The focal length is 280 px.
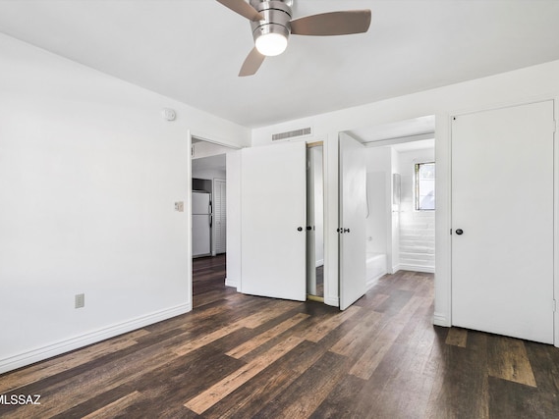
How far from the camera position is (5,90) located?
2.00 meters

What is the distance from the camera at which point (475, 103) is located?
9.03 ft

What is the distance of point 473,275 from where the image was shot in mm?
2779

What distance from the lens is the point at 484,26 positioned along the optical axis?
1977mm

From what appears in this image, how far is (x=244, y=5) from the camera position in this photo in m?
1.45

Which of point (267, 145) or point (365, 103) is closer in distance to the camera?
point (365, 103)

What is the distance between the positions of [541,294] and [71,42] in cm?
433

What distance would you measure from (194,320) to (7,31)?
9.41ft

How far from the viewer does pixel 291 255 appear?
3680 mm

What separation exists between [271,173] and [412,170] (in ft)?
10.7

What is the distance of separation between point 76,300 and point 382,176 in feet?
16.0

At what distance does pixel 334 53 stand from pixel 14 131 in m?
2.51

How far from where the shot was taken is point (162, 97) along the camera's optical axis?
3.04 m

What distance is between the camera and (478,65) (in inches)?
97.8

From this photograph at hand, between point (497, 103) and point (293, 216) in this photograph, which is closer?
point (497, 103)

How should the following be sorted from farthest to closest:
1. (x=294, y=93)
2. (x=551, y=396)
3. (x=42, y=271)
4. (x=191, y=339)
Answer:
(x=294, y=93) → (x=191, y=339) → (x=42, y=271) → (x=551, y=396)

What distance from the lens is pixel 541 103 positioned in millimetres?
2512

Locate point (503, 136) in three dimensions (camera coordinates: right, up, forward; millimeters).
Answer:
(2020, 658, 2639)

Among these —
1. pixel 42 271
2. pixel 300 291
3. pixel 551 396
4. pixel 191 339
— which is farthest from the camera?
pixel 300 291

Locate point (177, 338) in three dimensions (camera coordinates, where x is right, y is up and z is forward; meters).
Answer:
(-0.95, -1.19, 2.58)

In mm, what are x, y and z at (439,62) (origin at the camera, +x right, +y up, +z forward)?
(1332, 1231, 2415)

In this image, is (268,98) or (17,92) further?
(268,98)

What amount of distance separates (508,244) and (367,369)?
1.74m
